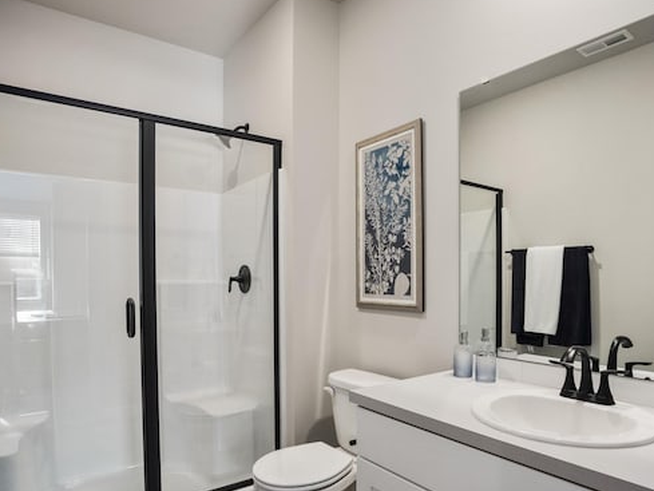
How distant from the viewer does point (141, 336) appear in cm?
215

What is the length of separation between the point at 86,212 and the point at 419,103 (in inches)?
63.4

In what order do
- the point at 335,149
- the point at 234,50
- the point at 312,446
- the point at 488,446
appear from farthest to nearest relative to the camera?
1. the point at 234,50
2. the point at 335,149
3. the point at 312,446
4. the point at 488,446

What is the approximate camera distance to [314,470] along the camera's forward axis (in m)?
1.78

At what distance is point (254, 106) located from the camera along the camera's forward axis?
9.02ft

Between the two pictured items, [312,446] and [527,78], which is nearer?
[527,78]

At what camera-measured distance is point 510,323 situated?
1.59 metres

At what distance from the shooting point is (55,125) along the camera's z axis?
2182mm

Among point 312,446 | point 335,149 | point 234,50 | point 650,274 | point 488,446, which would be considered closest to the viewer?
point 488,446

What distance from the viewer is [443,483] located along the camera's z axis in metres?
1.13

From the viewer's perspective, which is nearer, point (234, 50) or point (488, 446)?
point (488, 446)

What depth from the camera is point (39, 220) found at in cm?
210

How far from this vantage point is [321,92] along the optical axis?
2430mm

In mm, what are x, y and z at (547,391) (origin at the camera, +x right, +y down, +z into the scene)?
(691, 456, 1401)

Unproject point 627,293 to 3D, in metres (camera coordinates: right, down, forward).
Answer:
(0.86, 0.14, 1.27)

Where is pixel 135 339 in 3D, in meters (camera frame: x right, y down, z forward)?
(-0.88, 0.43, 2.17)

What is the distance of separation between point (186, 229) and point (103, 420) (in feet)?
3.23

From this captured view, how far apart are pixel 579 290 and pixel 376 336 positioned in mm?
1028

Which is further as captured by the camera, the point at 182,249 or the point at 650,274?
the point at 182,249

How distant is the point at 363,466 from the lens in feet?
4.62

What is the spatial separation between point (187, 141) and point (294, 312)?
1.00 metres

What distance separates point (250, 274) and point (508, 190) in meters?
1.39

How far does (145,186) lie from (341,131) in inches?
40.3
